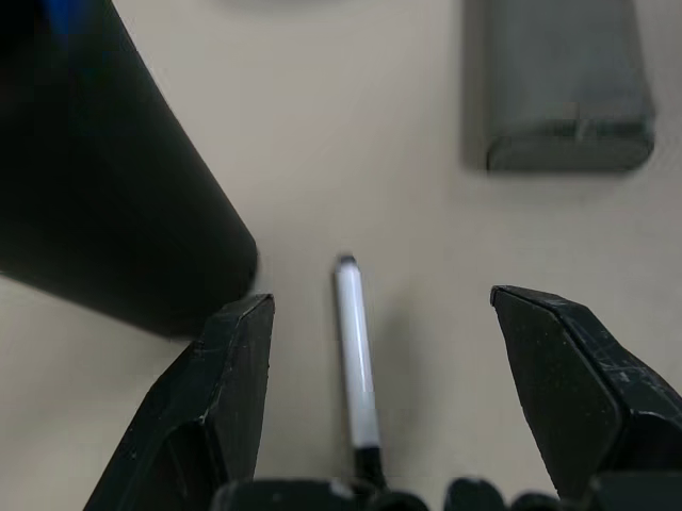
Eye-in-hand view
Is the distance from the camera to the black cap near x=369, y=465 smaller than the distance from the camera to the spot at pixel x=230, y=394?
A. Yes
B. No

B

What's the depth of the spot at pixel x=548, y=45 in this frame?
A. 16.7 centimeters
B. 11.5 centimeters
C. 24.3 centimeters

A

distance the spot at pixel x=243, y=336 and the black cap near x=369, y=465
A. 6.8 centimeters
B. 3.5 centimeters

A

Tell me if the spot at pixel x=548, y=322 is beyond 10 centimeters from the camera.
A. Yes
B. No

B

